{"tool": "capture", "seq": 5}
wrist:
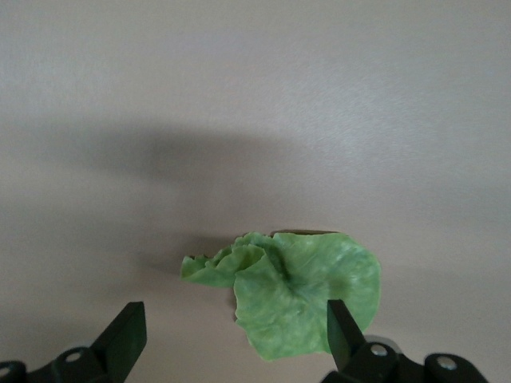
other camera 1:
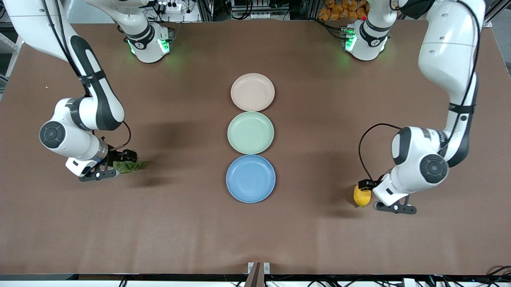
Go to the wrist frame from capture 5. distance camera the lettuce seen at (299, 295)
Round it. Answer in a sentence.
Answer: I'd say 23 cm.
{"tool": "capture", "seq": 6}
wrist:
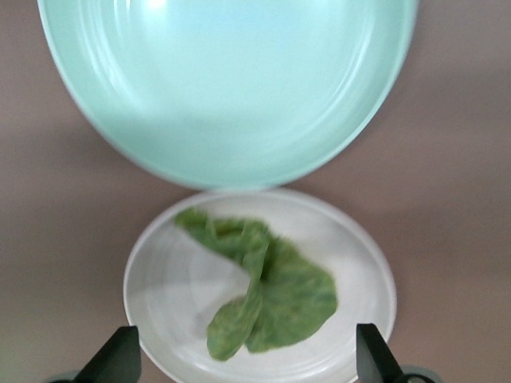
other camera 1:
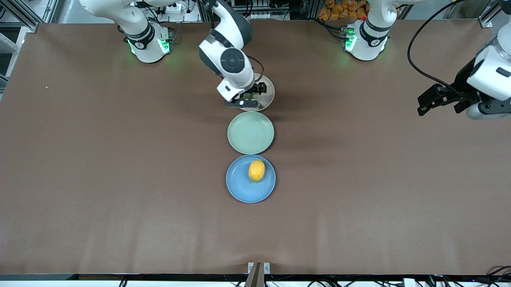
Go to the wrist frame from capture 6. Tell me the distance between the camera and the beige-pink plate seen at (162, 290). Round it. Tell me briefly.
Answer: 28 cm from the camera.
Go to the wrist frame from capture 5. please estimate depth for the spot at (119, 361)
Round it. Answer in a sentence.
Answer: It's about 12 cm away.
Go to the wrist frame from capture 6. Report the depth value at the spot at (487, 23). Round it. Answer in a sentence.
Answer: I'd say 20 cm.
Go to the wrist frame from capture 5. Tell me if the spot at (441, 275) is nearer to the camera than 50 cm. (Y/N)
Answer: Y
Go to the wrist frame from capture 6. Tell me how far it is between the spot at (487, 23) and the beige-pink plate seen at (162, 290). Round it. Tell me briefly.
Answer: roughly 28 cm
